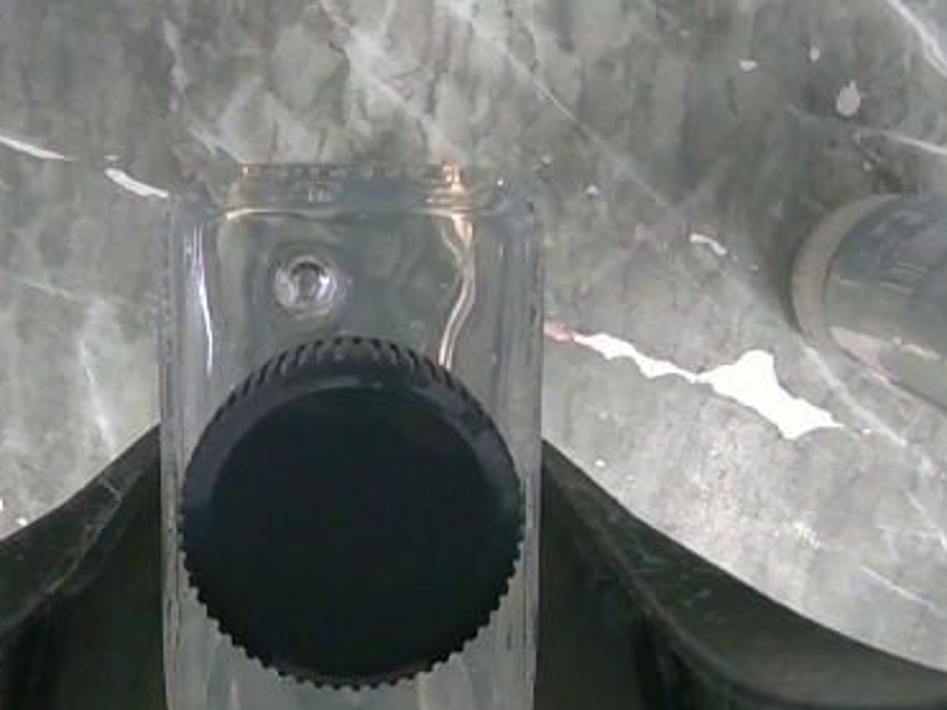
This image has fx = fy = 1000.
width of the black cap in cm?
The width of the black cap is 3.6 centimeters.
